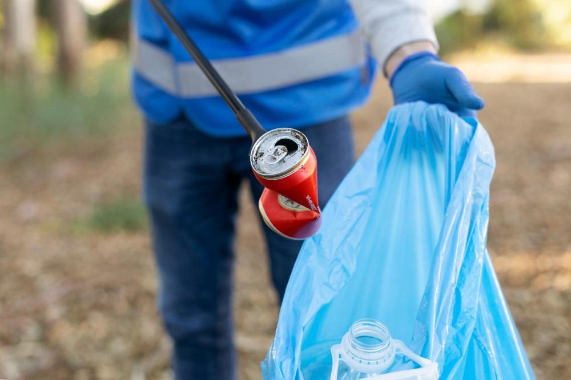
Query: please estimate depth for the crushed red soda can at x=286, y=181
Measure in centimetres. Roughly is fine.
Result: Approx. 79 centimetres
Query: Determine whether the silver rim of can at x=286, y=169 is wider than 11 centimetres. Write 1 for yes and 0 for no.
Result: 0
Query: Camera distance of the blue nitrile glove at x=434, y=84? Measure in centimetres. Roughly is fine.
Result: Approx. 91 centimetres
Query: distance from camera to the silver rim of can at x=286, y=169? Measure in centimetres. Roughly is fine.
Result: Approx. 78 centimetres
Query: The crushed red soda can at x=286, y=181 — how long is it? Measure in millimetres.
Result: Approx. 106 millimetres
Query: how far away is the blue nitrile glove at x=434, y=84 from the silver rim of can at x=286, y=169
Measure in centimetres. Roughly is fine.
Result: Approx. 22 centimetres
